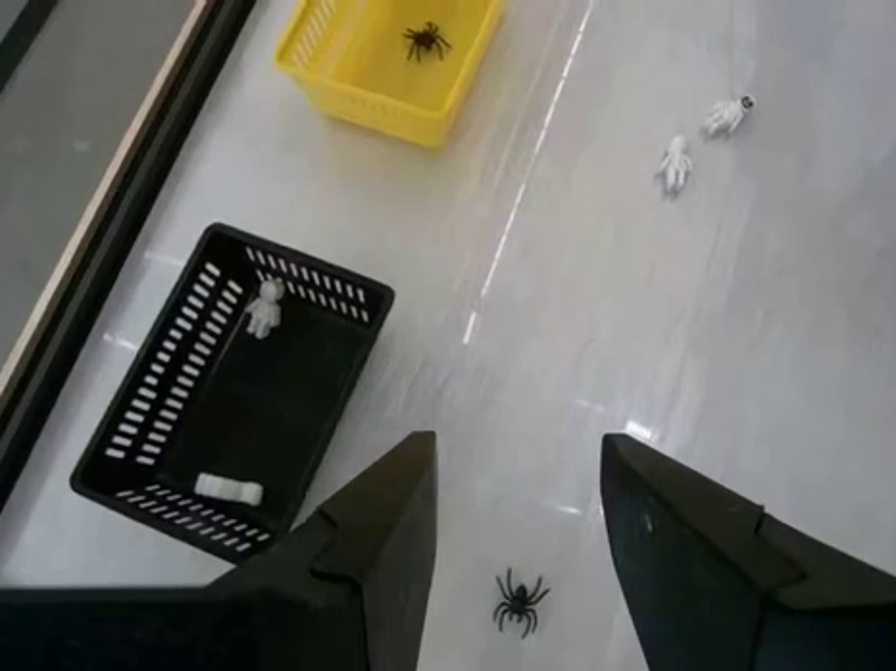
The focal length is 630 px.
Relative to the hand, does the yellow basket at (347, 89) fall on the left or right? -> left
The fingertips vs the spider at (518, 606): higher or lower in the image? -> higher
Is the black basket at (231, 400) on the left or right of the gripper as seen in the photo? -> left
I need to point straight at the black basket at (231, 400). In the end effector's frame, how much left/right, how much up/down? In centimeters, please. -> 14.8 cm left, 9.6 cm down
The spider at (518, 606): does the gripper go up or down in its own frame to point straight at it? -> down
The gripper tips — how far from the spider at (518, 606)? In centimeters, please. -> 25.6 cm
